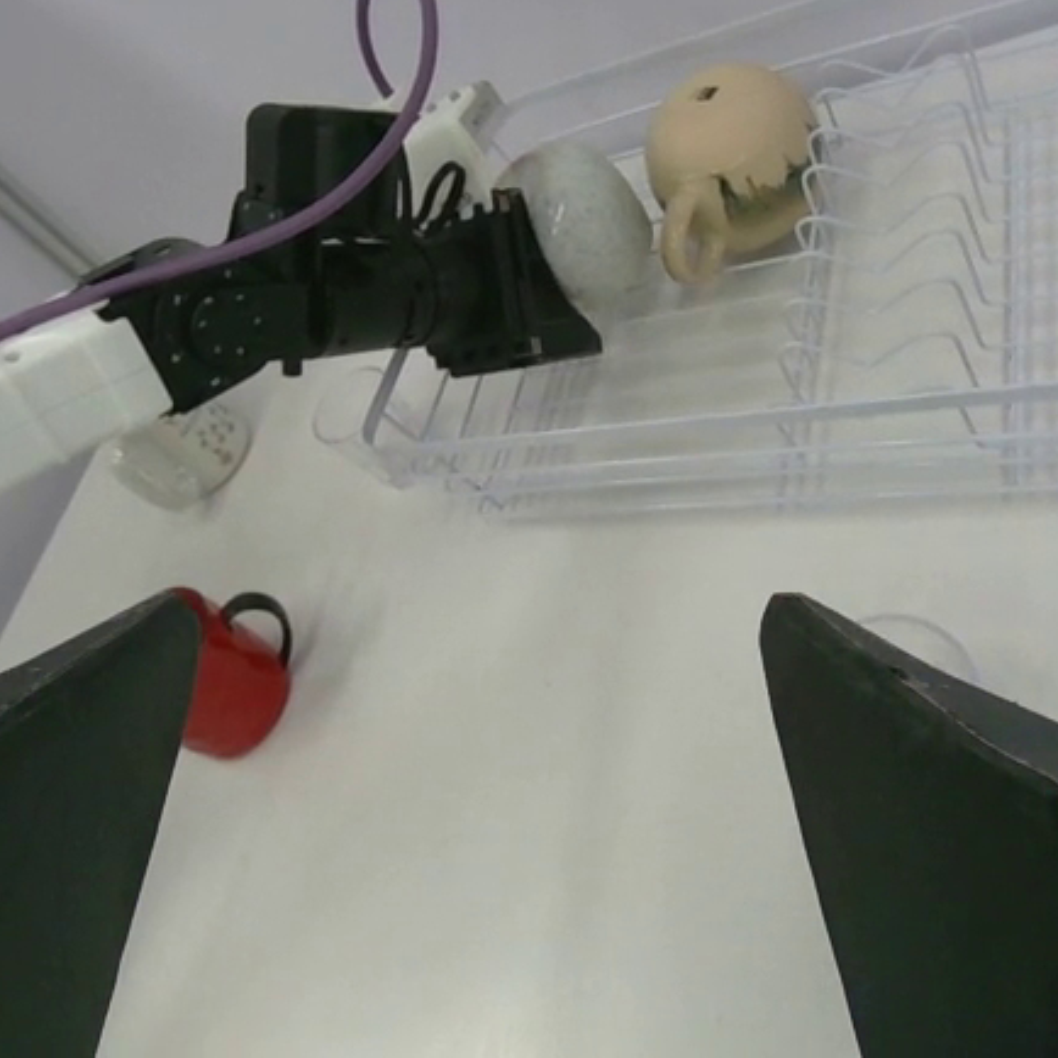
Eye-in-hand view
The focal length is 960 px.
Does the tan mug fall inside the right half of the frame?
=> yes
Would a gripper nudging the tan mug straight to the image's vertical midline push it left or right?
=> left
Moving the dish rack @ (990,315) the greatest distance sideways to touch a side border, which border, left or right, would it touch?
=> left
